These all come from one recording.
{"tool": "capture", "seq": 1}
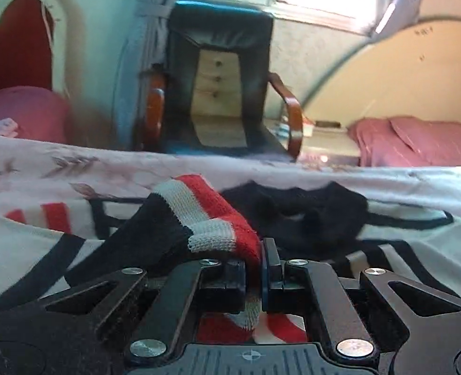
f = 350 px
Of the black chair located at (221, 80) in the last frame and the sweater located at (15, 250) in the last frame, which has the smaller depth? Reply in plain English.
Between the black chair located at (221, 80) in the last frame and the sweater located at (15, 250) in the last frame, the one more in the foreground is the sweater.
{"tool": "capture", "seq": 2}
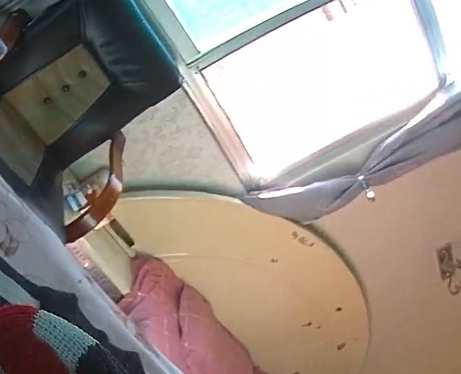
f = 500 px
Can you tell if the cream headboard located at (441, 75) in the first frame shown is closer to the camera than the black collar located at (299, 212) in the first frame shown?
No.
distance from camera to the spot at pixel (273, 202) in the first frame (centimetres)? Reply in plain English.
In camera coordinates, the spot at pixel (273, 202) in the first frame has a depth of 33.8 centimetres.
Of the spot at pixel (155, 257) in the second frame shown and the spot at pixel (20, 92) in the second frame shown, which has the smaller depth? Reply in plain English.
Between the spot at pixel (155, 257) in the second frame shown and the spot at pixel (20, 92) in the second frame shown, the one that comes first in depth is the spot at pixel (20, 92) in the second frame shown.
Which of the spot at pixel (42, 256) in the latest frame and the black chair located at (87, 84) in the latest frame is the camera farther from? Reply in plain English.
Of the spot at pixel (42, 256) in the latest frame and the black chair located at (87, 84) in the latest frame, the one farther from the camera is the black chair located at (87, 84) in the latest frame.
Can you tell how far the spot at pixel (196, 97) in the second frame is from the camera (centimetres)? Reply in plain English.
The spot at pixel (196, 97) in the second frame sits 172.3 centimetres from the camera.
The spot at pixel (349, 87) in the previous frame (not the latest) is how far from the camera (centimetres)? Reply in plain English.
Measured from the camera, the spot at pixel (349, 87) in the previous frame (not the latest) is 162.5 centimetres away.
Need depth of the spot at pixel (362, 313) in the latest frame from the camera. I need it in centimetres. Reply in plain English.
Relative to the camera, the spot at pixel (362, 313) in the latest frame sits at a depth of 236.9 centimetres.
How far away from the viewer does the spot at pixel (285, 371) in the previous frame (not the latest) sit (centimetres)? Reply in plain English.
The spot at pixel (285, 371) in the previous frame (not the latest) lies at roughly 6.0 centimetres from the camera.
